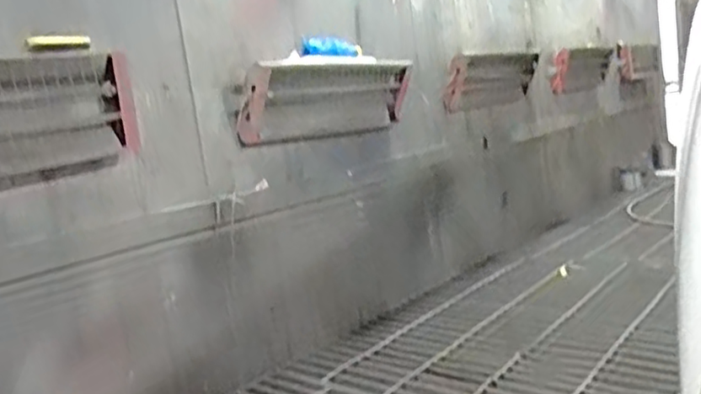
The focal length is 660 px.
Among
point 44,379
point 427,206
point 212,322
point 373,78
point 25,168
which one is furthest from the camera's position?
point 427,206

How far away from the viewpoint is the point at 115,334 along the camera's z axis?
1333 mm

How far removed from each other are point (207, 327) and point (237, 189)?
320 millimetres

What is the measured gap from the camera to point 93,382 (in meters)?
1.370

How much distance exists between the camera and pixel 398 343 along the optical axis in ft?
5.959

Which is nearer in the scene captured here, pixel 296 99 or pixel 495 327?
pixel 296 99

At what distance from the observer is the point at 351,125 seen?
70.77 inches

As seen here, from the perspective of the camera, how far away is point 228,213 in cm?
151.4

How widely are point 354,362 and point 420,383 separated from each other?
0.725ft

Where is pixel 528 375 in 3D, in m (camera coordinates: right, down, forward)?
(0.412, 0.414, 1.537)

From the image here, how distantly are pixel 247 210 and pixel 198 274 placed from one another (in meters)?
0.203

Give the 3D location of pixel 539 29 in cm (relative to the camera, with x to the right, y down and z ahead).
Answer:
(75.3, -66.9, 264.6)

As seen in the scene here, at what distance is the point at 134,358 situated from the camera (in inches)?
54.79

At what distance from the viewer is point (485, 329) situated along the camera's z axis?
1.791m

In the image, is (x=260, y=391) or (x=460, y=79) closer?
(x=260, y=391)

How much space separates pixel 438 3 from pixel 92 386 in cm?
143.7

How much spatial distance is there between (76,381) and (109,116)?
1.793 feet

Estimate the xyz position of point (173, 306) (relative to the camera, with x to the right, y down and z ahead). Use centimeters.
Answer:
(-37.5, 23.2, 141.1)

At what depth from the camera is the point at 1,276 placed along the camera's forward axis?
1131 mm

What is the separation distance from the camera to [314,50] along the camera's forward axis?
1671 mm

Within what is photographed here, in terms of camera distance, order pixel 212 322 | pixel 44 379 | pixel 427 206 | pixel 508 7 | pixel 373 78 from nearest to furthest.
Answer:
1. pixel 44 379
2. pixel 212 322
3. pixel 373 78
4. pixel 427 206
5. pixel 508 7

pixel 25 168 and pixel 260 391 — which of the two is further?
pixel 260 391

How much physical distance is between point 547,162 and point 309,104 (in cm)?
147.8
